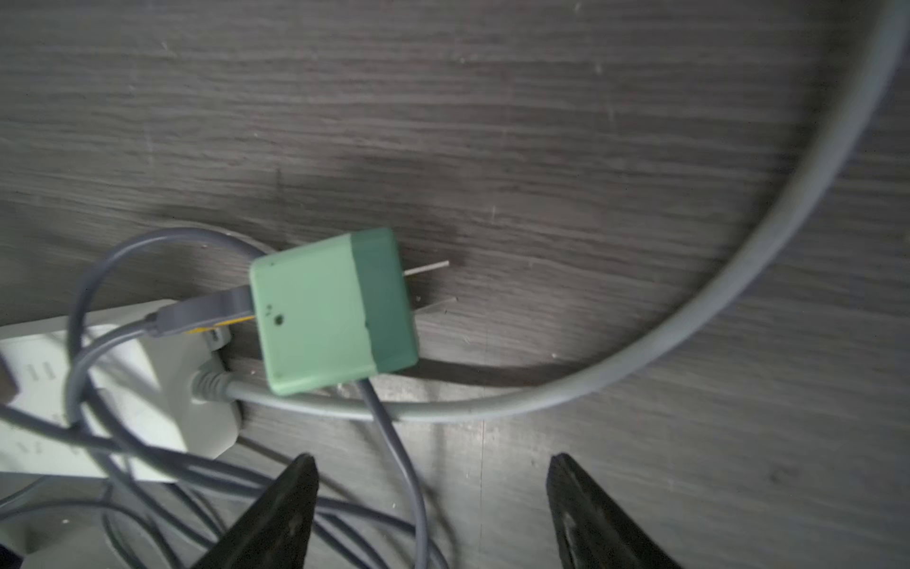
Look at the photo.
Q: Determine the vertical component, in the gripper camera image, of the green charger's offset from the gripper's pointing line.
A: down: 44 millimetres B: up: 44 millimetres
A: B
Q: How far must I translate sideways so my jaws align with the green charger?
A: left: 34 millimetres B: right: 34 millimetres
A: A
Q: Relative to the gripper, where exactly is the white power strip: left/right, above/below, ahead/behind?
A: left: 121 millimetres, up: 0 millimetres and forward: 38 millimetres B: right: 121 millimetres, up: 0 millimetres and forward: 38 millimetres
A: A
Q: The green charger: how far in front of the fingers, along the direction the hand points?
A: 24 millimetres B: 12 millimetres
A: A
